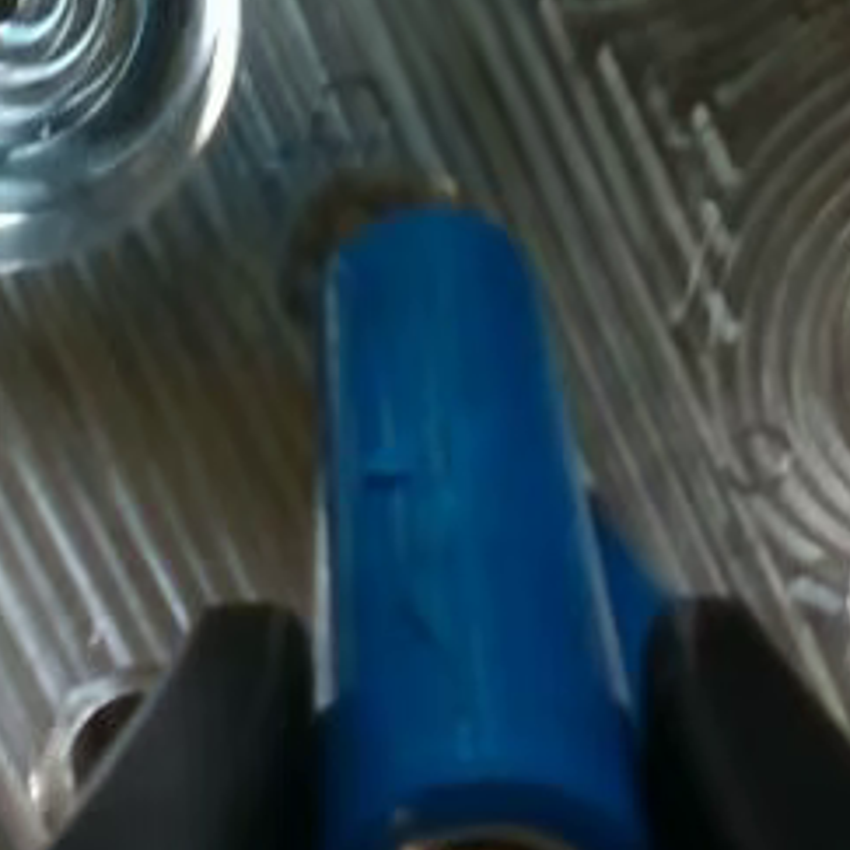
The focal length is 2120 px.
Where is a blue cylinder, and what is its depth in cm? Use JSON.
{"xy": [473, 722], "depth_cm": 9.7}
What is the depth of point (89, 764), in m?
0.18
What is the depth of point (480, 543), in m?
0.11
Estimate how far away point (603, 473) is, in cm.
18.6
